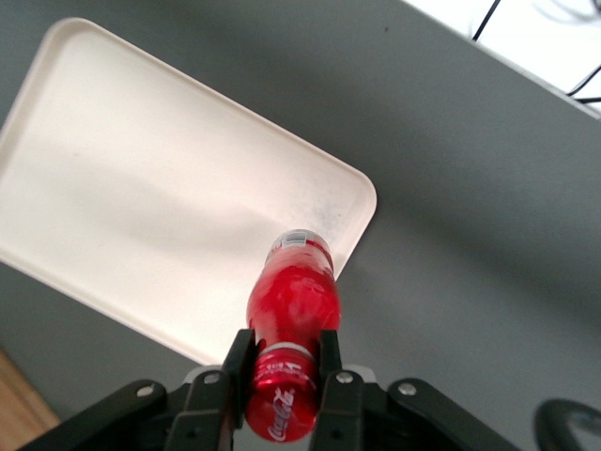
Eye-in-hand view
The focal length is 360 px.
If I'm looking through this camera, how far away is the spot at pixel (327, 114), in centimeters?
39 centimeters
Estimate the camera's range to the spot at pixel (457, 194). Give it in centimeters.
40 centimeters
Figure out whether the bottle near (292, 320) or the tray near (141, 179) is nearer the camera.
the bottle
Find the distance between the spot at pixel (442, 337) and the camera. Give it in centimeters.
41 centimeters
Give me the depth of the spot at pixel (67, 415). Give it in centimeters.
41 centimeters
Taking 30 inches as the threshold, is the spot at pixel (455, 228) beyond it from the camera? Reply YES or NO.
NO
